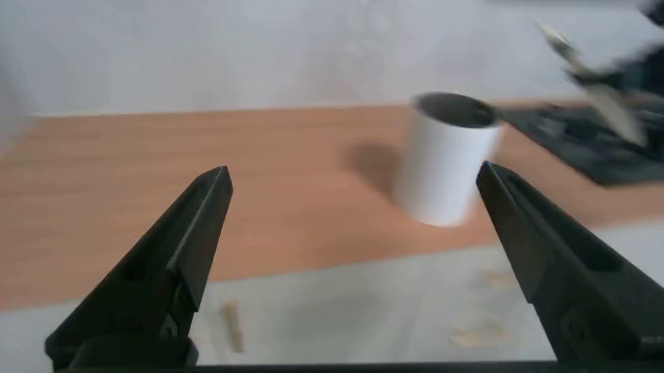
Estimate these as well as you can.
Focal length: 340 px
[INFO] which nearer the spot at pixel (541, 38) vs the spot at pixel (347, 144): spot at pixel (347, 144)
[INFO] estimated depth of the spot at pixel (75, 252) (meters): 0.521
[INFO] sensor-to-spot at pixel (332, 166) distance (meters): 0.749
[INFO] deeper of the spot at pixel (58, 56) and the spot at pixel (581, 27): spot at pixel (581, 27)
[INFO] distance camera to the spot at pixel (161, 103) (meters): 0.916
